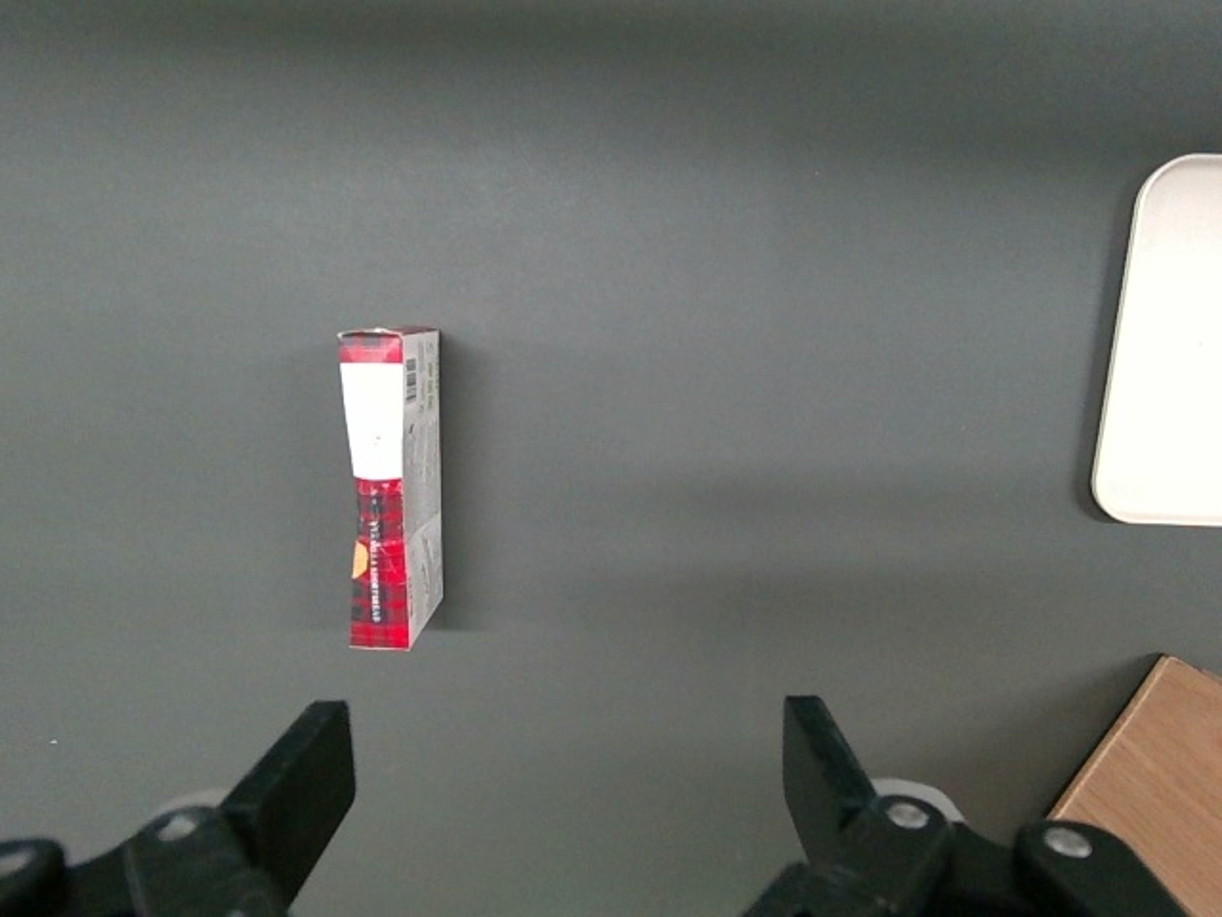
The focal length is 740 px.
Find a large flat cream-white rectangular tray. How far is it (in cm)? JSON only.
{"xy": [1165, 344], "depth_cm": 52.6}
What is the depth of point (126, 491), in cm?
53.9
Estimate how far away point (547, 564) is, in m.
0.56
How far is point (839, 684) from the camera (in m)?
0.59
